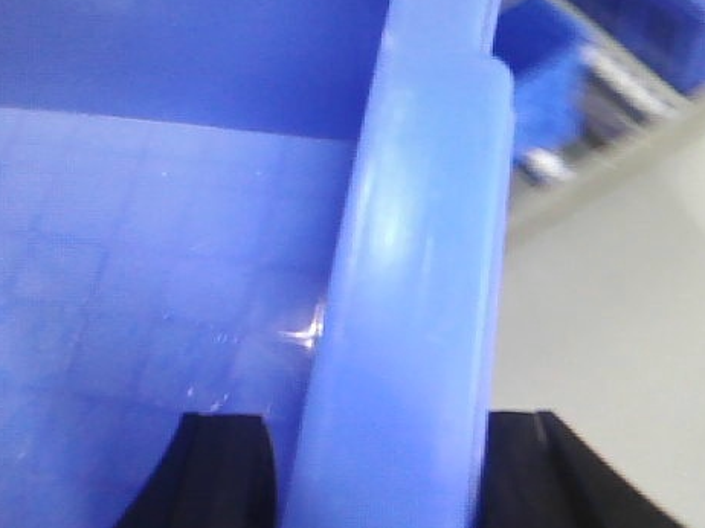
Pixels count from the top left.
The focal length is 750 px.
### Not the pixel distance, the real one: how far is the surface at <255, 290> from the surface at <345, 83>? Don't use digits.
Nine centimetres.

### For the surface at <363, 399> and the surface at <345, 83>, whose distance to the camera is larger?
The surface at <345, 83>.

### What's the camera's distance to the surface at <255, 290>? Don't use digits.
Twenty-nine centimetres.

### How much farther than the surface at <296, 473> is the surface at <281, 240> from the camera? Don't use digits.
Twenty centimetres.

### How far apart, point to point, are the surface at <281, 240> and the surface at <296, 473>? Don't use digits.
Twenty-one centimetres.

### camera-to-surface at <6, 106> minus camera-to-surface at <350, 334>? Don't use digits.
Twenty-one centimetres.

